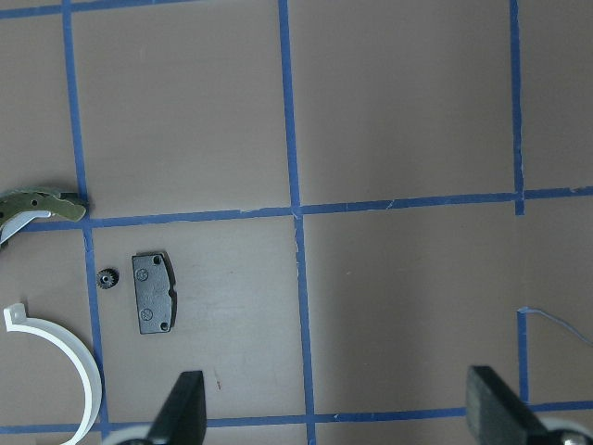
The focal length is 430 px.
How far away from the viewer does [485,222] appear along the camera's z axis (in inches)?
18.48

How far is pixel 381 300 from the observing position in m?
0.48

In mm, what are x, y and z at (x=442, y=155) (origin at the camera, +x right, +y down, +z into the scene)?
(155, -75, 466)

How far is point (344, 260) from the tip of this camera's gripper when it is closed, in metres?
0.32

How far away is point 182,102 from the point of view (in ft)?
1.55

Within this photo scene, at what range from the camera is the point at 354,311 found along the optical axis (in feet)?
1.58

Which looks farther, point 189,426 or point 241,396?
point 241,396

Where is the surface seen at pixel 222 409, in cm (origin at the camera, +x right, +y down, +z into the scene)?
(-8.8, 21.3, 49.5)

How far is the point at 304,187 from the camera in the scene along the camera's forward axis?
0.47m

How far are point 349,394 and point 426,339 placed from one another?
107 millimetres

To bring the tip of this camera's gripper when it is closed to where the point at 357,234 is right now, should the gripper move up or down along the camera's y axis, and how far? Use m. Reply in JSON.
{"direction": "up", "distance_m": 0.046}

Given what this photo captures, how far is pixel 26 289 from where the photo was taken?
0.49 m

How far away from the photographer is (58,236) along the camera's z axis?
488 millimetres

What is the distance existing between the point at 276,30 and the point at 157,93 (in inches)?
5.77

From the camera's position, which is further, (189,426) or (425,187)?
(425,187)

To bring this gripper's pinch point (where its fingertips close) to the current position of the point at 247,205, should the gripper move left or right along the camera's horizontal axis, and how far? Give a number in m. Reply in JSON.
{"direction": "left", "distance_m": 0.069}

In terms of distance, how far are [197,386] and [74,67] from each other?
45.9 centimetres

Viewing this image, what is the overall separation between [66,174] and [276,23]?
11.31 inches

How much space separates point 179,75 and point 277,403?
0.38 metres

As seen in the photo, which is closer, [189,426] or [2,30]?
[189,426]

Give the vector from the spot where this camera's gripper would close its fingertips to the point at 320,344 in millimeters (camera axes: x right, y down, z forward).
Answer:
(11, 78, 325)

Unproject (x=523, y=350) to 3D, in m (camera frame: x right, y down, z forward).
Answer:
(0.250, 0.141, 0.477)

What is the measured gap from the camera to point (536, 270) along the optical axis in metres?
0.47

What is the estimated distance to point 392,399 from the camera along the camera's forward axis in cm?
48.7

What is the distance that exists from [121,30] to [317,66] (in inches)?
8.56
